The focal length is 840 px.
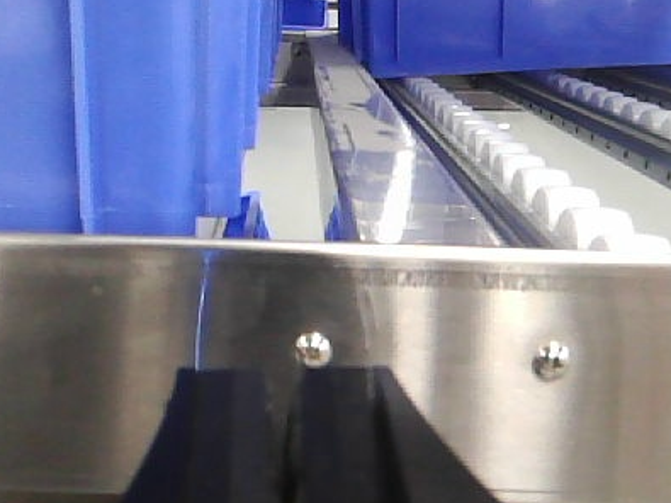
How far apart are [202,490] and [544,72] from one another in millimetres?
838

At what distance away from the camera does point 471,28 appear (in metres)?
0.798

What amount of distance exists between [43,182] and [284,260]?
0.070 meters

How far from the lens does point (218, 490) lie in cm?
8.5

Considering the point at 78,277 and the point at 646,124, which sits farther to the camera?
the point at 646,124

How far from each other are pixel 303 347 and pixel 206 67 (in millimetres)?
81

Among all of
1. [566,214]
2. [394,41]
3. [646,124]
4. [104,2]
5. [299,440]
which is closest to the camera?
[299,440]

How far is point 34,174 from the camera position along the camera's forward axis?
22.1 centimetres

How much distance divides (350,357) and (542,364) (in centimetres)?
4.8

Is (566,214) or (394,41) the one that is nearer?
(566,214)

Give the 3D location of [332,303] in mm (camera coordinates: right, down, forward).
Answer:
(-1, 13, 218)

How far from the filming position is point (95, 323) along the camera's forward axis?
0.210 metres

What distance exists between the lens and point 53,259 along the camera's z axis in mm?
208

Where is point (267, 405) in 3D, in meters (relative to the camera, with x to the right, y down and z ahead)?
(-0.008, 0.018, 0.101)

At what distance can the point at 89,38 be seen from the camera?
0.677ft

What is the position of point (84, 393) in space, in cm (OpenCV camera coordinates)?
(-6.3, 3.6, 21.1)

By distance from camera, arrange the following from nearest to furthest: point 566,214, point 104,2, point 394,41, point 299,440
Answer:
point 299,440
point 104,2
point 566,214
point 394,41

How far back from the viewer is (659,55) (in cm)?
80.3

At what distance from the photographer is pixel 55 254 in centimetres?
20.8

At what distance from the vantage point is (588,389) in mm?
219

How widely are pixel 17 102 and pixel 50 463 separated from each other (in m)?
0.093

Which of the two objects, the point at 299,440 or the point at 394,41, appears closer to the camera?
the point at 299,440

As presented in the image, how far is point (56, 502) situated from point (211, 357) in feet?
0.185
